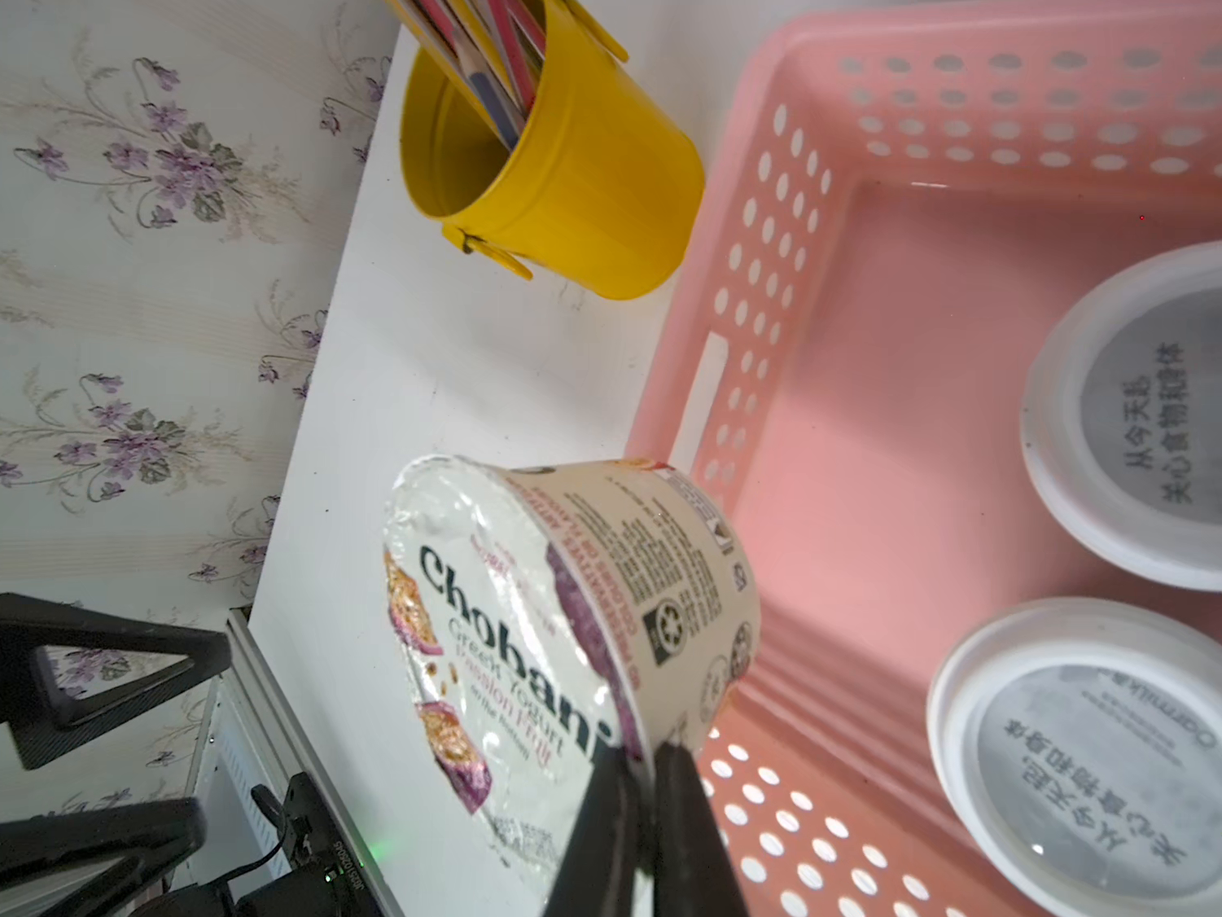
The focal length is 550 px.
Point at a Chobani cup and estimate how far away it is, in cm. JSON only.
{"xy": [571, 581], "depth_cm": 8.9}
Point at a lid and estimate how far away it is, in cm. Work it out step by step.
Pixel: (1124, 757)
Edge pixels: (1048, 909), (1202, 635)
Apparent size = sqrt((1202 - 1048)^2 + (909 - 635)^2) = 314 px
Real size ≈ 6.7 cm
Distance from the camera = focal length * real size / apparent size = 550 * 6.7 / 314 = 11.7 cm
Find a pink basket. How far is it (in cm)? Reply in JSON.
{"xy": [966, 156], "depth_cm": 20.2}
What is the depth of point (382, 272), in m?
0.45
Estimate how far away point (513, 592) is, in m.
0.10
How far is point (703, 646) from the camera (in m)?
0.10
